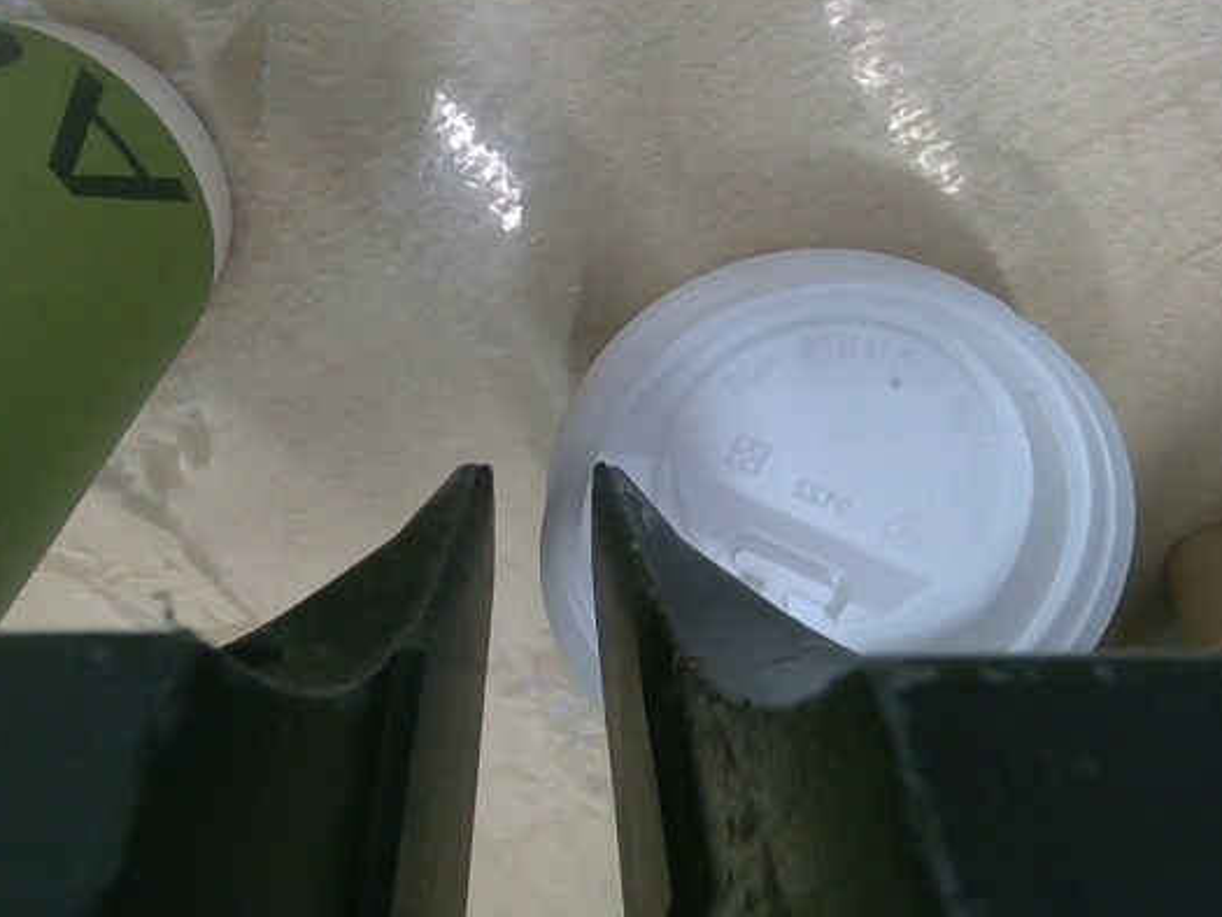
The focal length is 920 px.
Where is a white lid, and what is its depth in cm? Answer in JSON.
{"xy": [843, 422], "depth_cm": 16.6}
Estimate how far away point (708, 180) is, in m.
0.157
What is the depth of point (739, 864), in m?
0.045
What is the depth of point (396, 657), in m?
0.071
